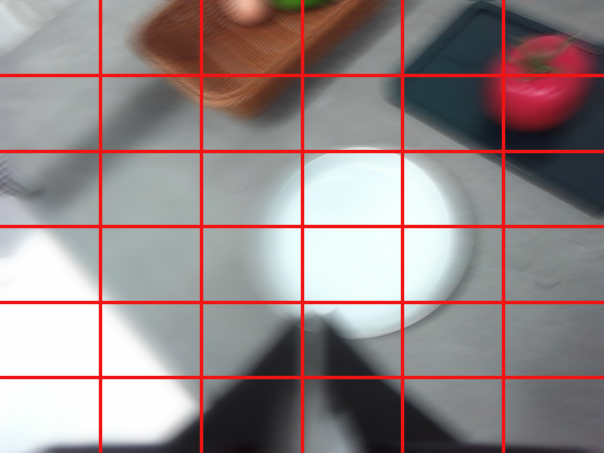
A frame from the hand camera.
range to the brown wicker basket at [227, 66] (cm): 52
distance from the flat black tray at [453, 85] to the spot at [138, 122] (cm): 37
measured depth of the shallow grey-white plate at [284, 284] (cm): 38
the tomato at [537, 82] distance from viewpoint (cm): 35
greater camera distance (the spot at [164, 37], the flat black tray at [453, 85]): spot at [164, 37]
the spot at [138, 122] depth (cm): 52
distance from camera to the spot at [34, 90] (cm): 60
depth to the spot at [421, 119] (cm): 44
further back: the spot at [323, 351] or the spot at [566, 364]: spot at [566, 364]
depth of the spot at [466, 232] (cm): 38
